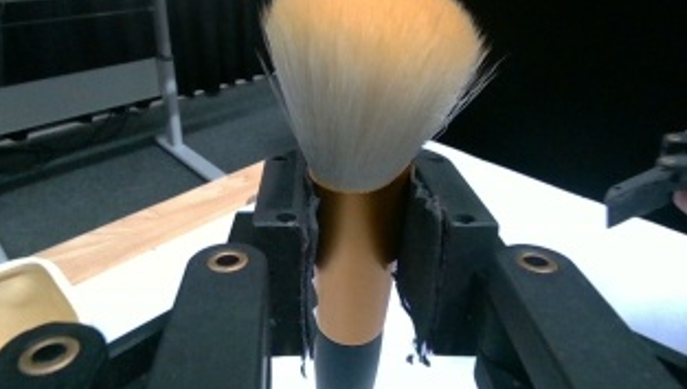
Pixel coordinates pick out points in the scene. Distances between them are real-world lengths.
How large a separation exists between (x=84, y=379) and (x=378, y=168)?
0.055m

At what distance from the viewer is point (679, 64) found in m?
0.875

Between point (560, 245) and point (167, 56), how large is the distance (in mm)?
1558

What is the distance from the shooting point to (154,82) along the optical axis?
68.58 inches

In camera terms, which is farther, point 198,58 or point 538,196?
point 198,58

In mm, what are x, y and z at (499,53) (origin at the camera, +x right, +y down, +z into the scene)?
(372, -338, 1156)

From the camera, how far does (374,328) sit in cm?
12.5

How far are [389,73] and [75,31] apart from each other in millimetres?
2074

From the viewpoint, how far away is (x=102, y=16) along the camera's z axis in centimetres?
180.1

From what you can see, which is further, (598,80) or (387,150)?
(598,80)

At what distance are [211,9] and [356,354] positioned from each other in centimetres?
239.3

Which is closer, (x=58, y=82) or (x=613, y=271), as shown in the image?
(x=613, y=271)

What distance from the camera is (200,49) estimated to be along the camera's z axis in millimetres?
2283

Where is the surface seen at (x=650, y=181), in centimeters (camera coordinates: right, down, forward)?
(17.7, -0.8, 28.6)

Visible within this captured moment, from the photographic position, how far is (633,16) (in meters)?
0.909

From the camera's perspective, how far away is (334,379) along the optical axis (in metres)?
0.141

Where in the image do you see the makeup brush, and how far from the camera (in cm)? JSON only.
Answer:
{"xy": [361, 181], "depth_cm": 8.8}

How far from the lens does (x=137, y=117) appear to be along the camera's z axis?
215.0cm
